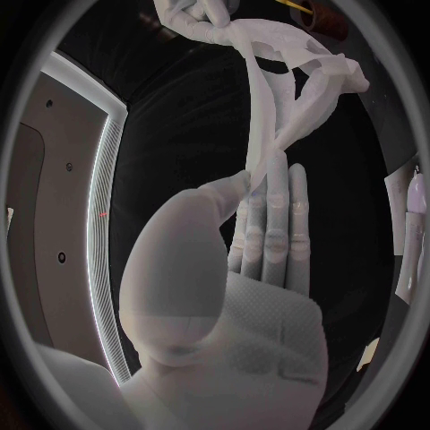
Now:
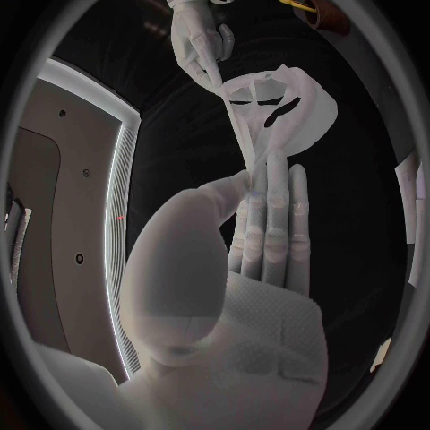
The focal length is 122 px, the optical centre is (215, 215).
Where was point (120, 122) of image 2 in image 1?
[106, 114]
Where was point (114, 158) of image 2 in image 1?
[98, 152]
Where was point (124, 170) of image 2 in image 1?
[108, 165]
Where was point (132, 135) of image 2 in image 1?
[117, 128]
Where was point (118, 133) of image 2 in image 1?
[104, 126]
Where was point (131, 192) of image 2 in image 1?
[114, 188]
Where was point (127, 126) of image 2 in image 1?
[113, 119]
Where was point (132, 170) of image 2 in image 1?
[116, 165]
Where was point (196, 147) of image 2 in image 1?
[182, 144]
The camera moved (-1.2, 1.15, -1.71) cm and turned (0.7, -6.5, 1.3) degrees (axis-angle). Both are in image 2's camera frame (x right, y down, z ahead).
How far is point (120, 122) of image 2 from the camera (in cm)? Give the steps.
Same point in image 1: (106, 114)
Lens distortion: too large to triangulate
Depth by eye: about 96.0 cm
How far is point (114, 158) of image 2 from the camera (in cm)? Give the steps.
Same point in image 1: (98, 152)
Lens distortion: too large to triangulate
Depth by eye: about 96.8 cm
